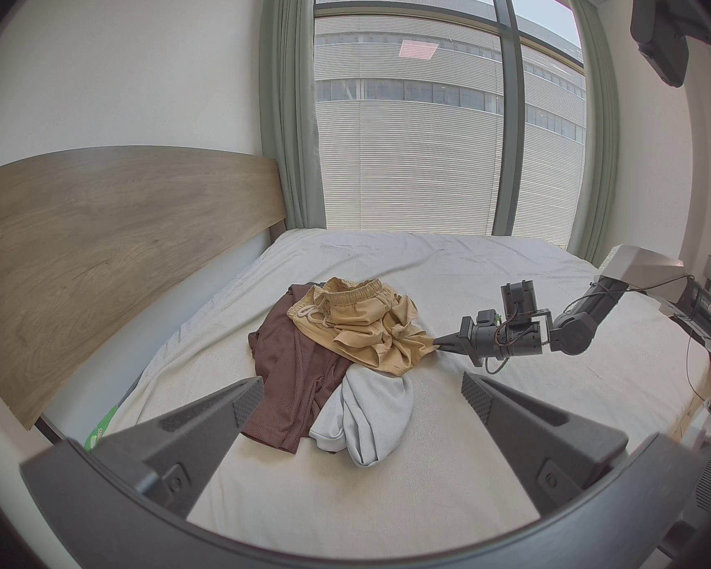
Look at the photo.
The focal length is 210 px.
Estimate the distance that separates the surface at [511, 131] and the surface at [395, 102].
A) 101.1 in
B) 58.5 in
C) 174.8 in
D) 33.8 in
D
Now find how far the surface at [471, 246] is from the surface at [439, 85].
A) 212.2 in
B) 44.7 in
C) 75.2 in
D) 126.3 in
B
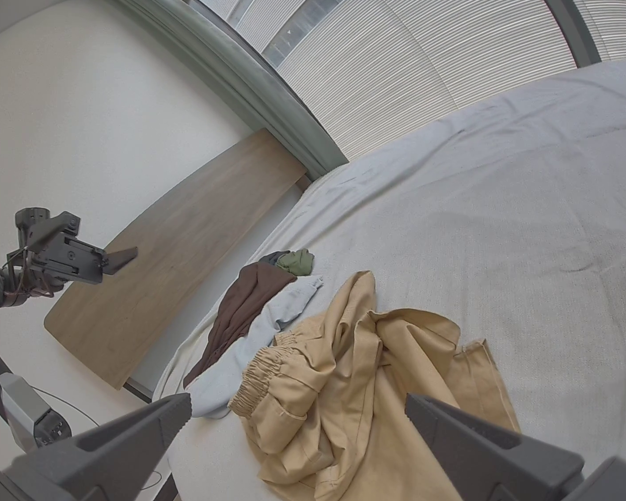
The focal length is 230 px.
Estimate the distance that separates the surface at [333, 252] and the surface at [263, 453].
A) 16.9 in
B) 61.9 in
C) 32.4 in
A
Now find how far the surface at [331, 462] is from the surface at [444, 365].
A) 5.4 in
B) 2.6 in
A
